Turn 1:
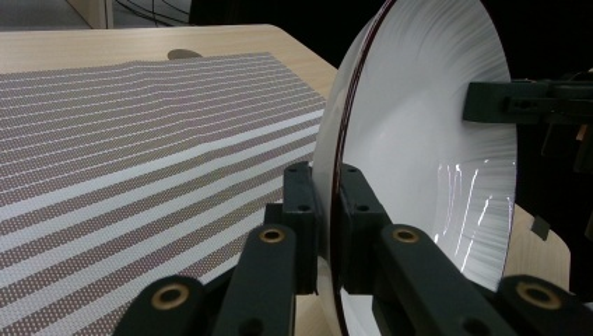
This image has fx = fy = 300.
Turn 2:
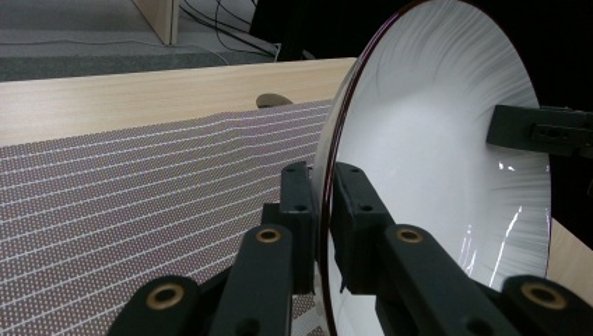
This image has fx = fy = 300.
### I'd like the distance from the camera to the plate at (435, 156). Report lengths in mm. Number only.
180

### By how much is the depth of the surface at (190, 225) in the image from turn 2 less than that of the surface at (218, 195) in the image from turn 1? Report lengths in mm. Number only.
48

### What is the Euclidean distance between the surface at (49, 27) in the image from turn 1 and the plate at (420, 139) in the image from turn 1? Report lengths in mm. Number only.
1992

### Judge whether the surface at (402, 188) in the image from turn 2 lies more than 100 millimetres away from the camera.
yes

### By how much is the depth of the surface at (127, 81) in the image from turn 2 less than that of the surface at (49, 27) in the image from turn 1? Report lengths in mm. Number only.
1211

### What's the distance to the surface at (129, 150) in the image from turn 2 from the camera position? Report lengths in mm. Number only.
245

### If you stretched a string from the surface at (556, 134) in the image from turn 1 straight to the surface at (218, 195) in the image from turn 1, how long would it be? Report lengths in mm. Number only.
259

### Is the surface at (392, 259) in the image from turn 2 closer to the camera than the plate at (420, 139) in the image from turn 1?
yes

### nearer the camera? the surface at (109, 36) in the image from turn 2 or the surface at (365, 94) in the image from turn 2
surface at (365, 94) in the image from turn 2

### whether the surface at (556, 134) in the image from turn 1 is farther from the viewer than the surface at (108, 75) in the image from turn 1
no

